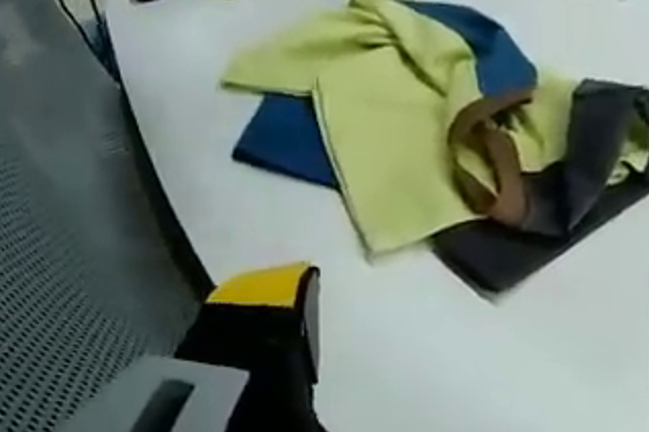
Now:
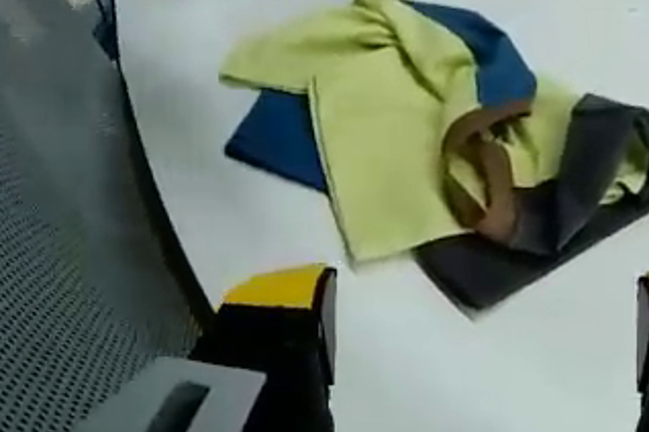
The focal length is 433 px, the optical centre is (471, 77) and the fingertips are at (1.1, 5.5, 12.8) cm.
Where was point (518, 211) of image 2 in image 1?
[528, 196]
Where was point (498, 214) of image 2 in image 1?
[509, 199]
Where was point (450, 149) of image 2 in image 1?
[455, 140]
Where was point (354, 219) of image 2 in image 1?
[366, 212]
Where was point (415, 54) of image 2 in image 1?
[414, 51]
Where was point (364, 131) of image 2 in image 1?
[370, 128]
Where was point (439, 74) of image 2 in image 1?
[439, 69]
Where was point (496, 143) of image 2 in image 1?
[501, 131]
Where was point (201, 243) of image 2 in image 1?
[212, 244]
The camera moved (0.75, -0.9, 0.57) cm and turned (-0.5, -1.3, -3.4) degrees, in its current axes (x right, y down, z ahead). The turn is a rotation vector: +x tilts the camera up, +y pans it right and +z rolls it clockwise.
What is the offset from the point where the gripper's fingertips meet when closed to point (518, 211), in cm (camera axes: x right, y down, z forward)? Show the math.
Same point in image 1: (528, 196)
Lens distortion: too large to triangulate
Depth by eye: about 24.9 cm
Right of the camera: about 2.8 cm
Down from the camera: about 8.1 cm
Offset = (right, down, depth) - fingertips = (2.8, 8.1, 24.9) - (1.1, 5.5, 12.8) = (1.7, 2.6, 12.1) cm
Between the fingers? no
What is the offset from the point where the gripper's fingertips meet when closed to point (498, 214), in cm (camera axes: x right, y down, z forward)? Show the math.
Same point in image 1: (509, 199)
Lens distortion: too large to triangulate
Depth by eye: about 24.0 cm
Right of the camera: about 1.6 cm
Down from the camera: about 7.9 cm
Offset = (right, down, depth) - fingertips = (1.6, 7.9, 24.0) - (1.1, 5.5, 12.8) = (0.5, 2.4, 11.2) cm
Between the fingers? no
